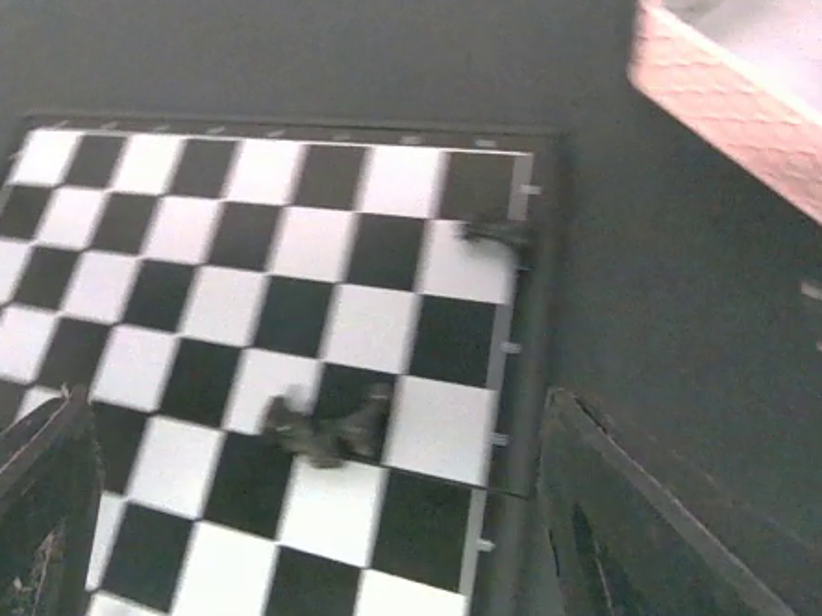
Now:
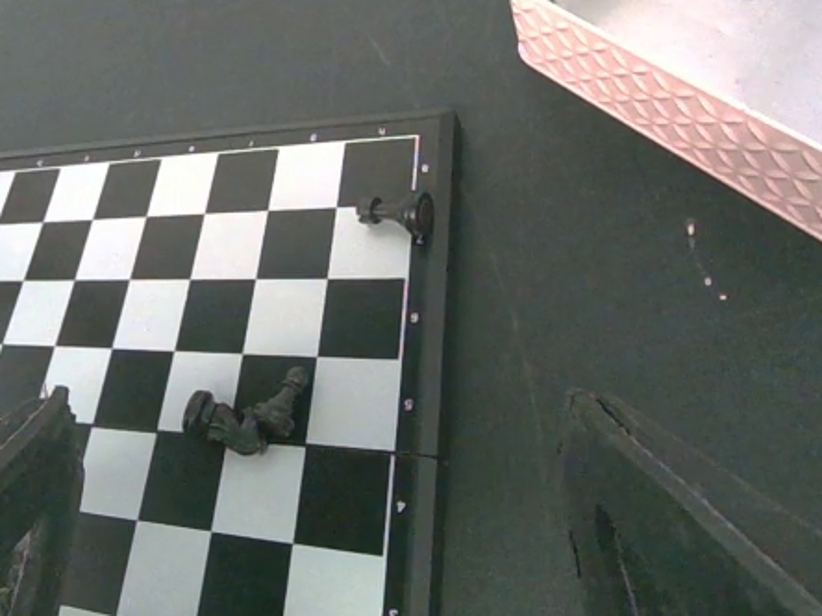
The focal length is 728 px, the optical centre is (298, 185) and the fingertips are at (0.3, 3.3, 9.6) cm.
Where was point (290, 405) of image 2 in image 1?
[371, 422]
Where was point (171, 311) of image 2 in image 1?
[244, 305]
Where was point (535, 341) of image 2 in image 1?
[635, 388]
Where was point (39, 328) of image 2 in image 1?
[100, 303]
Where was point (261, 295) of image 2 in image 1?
[344, 300]
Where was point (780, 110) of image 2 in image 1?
out of view
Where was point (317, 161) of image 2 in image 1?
[412, 166]
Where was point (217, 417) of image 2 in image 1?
[290, 424]
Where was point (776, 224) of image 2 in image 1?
out of view
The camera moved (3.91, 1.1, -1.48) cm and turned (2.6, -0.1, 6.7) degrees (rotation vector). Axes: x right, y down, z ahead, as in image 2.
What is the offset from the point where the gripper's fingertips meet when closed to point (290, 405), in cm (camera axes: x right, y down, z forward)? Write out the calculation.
In image 1: (371, 422)
Lens distortion: small
Without the rotation = (371, 422) rotated by (-2.6, 0.1, -6.7) degrees = (403, 449)
Parallax in x = 403 - 290 = 113 px
Pixels from centre = 403 - 298 = 105 px
Depth = (focal length * move right - pixels from centre * move ahead) / parallax = (728 * 3.91 - 105 * (-1.48)) / 113 = (2846.48 - (-155.4)) / 113 = 3001.88 / 113 = 26.6 cm
Right of the camera = (x - centre x) * depth / focal length = (290 - 298) * 26.6 / 728 = -0.3 cm
Down from the camera = (y - centre y) * depth / focal length = (405 - 185) * 26.6 / 728 = 8.0 cm
From the fingertips = (right, down, depth) - fingertips = (-0.3, 8.0, 26.6) - (0.3, 3.3, 9.6) = (-0.6, 4.7, 17.0) cm
Would closing now pinch that exact spot? no
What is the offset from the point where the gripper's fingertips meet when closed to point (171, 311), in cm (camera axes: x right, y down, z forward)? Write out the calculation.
In image 1: (244, 305)
Lens distortion: small
Without the rotation = (244, 305) rotated by (-2.6, 0.1, -6.7) degrees = (261, 345)
Parallax in x = 261 - 171 = 90 px
Pixels from centre = 261 - 298 = -37 px
Depth = (focal length * move right - pixels from centre * move ahead) / parallax = (728 * 3.91 - (-37) * (-1.48)) / 90 = (2846.48 - 54.76) / 90 = 2791.72 / 90 = 31.0 cm
Right of the camera = (x - centre x) * depth / focal length = (171 - 298) * 31.0 / 728 = -5.4 cm
Down from the camera = (y - centre y) * depth / focal length = (311 - 185) * 31.0 / 728 = 5.4 cm
From the fingertips = (right, down, depth) - fingertips = (-5.4, 5.4, 31.0) - (0.3, 3.3, 9.6) = (-5.7, 2.1, 21.4) cm
Would closing now pinch that exact spot? no
